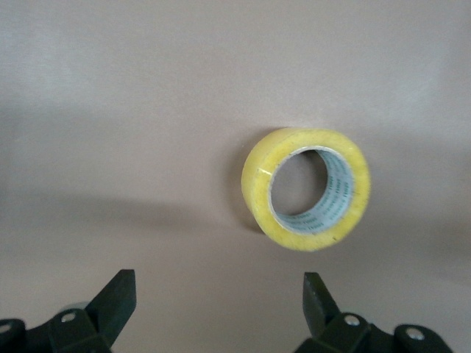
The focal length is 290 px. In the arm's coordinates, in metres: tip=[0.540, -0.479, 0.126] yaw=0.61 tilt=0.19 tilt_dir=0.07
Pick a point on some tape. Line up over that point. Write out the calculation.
Tape: at (314, 229)
Going straight down, the gripper lands at: (207, 219)
Offset right in the image ~ 0.098 m
Offset up in the image ~ -0.005 m
Image right, in the arm's axes = (cos(yaw), sin(yaw)) = (cos(0.61), sin(0.61)) = (0.820, 0.573)
Image up, in the arm's axes = (-sin(yaw), cos(yaw)) = (-0.573, 0.820)
Move = offset right * image right + offset up * image up = 0.098 * (0.820, 0.573) + (-0.005) * (-0.573, 0.820) = (0.083, 0.052) m
Goal = tip + move = (0.540, -0.479) + (0.083, 0.052) = (0.623, -0.427) m
Length of the move = sqrt(0.083**2 + 0.052**2) = 0.098 m
Lined up before the move (within 0.02 m)? 0.098 >= 0.02, so no
